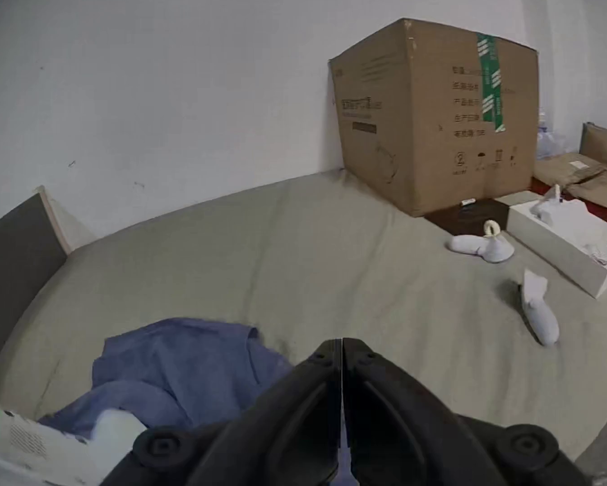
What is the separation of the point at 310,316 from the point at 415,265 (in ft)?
0.715

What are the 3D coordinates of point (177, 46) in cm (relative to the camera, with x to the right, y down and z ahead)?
(-53.5, -76.1, 75.1)

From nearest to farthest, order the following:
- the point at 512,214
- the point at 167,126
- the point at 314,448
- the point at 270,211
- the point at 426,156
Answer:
the point at 314,448 → the point at 512,214 → the point at 426,156 → the point at 270,211 → the point at 167,126

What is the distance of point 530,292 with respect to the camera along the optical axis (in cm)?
27.6

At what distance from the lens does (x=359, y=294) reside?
41.4 centimetres

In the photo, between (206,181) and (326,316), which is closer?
(326,316)

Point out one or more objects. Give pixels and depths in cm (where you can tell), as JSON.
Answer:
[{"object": "shirt", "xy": [189, 364], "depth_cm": 32.9}, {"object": "white tray", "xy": [574, 259]}]

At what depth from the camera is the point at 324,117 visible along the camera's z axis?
101.2cm

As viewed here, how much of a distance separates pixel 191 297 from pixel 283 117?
807mm

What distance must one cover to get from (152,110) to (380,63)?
0.888 m

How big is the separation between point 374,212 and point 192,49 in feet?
3.098

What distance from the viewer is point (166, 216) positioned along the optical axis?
102.3cm

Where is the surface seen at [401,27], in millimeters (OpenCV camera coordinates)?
(193, -466, 395)

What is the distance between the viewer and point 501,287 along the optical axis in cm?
34.1

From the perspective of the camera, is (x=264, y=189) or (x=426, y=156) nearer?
(x=426, y=156)

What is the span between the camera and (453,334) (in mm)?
302

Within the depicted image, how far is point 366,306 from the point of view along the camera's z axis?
389 mm

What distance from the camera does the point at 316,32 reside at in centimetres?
81.9
